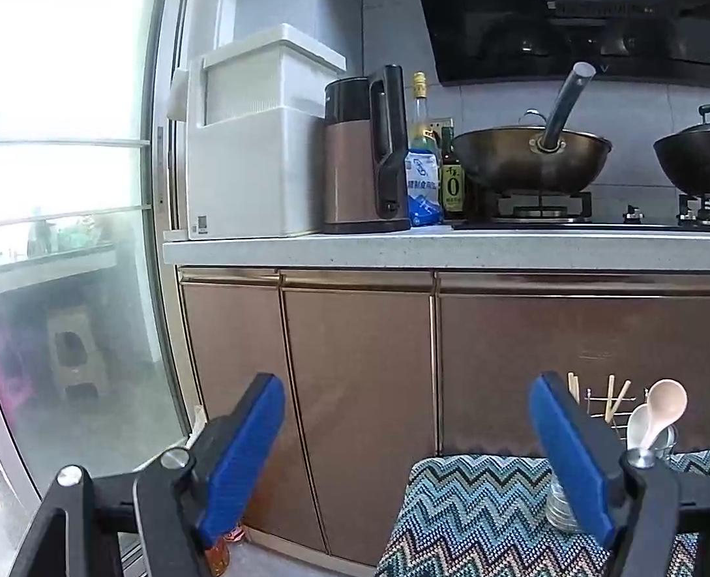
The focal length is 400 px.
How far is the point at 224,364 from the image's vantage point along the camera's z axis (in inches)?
29.91

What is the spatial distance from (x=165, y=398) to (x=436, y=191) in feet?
2.940

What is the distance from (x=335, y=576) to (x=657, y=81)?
60.02 inches

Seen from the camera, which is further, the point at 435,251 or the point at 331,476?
the point at 331,476

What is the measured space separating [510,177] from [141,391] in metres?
1.024

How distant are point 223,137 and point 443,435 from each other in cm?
62.1

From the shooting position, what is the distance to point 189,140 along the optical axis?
0.691 meters

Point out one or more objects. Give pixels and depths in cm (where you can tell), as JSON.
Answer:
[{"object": "glass sliding door", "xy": [55, 156]}, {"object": "spoons", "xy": [662, 410], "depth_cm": 32.8}, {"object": "small steel cup", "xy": [560, 505]}]

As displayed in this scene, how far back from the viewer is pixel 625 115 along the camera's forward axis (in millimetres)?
805

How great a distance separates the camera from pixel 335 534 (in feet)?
2.487

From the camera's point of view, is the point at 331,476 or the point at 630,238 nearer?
the point at 630,238

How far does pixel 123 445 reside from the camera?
874 millimetres

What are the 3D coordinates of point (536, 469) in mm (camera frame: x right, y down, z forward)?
(255, 269, 498)

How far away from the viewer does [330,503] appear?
731mm

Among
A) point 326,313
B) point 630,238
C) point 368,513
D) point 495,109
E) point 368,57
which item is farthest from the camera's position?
point 368,57

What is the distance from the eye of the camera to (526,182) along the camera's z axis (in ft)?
2.190

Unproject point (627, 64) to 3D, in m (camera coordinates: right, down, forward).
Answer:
(0.670, -0.569, 0.718)

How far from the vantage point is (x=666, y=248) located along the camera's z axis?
1.275 feet
